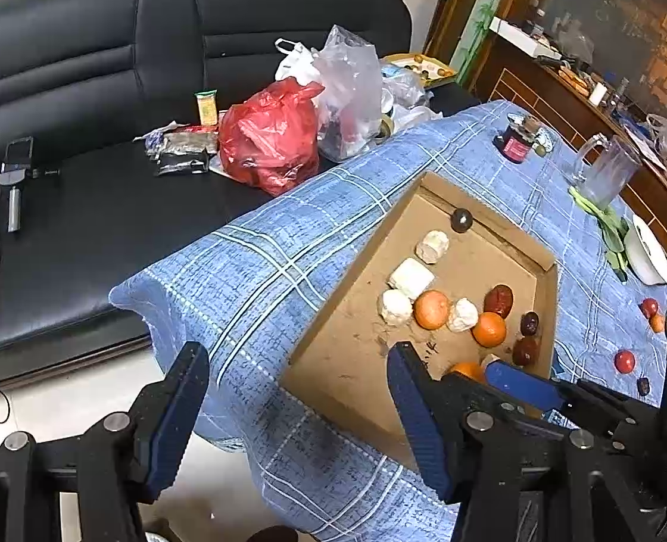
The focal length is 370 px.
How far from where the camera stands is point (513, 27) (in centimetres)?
98.4

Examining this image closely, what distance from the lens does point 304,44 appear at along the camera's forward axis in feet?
3.265

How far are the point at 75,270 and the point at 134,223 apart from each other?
166 mm

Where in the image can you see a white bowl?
(649,254)

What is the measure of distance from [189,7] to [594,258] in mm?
1083

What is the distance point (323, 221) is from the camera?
343 millimetres

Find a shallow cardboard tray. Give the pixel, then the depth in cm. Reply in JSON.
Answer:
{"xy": [348, 328], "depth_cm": 29.4}

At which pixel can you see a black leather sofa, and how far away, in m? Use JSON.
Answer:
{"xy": [62, 102], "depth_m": 0.663}

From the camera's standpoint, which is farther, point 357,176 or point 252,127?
point 252,127

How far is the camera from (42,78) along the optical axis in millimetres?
601

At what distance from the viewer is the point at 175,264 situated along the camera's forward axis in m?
0.299

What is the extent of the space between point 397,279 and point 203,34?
914 mm

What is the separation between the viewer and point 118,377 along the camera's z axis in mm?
820

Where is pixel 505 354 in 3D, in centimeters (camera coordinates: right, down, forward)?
(17.2, 8.3, 33.0)

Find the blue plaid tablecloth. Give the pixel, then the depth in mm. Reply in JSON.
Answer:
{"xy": [253, 268], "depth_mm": 288}

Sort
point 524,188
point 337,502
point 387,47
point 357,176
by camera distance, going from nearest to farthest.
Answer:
point 337,502
point 357,176
point 524,188
point 387,47

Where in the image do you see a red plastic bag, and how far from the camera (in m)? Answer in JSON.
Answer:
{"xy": [268, 137], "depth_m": 0.724}

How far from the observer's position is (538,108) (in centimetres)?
107.4

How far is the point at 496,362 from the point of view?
0.216m

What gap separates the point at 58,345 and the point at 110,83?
66.2 cm

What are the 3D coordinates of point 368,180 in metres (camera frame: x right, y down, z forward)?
(0.042, -0.104, 0.412)

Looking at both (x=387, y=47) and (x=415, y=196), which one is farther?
(x=387, y=47)
